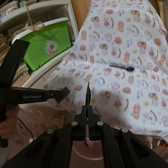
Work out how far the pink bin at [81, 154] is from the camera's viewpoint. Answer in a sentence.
Along the camera's viewing axis, the pink bin at [81, 154] is 26.0 cm out.
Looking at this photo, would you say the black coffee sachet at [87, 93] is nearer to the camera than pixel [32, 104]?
yes
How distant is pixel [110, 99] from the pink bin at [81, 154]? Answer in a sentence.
The pink bin at [81, 154] and pixel [110, 99] are 30.0 cm apart.
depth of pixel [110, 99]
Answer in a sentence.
Pixel [110, 99] lies at roughly 22.4 cm from the camera.
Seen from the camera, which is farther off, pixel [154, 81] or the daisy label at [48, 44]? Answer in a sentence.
When pixel [154, 81] and the daisy label at [48, 44] are compared by camera distance, the farther is the daisy label at [48, 44].
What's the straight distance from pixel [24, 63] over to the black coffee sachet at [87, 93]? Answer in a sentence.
The straight-line distance between pixel [24, 63] and the black coffee sachet at [87, 93] is 48.2 cm.
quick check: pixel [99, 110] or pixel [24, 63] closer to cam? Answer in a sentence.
Looking at pixel [99, 110] and pixel [24, 63], what sits nearer the lens is pixel [99, 110].
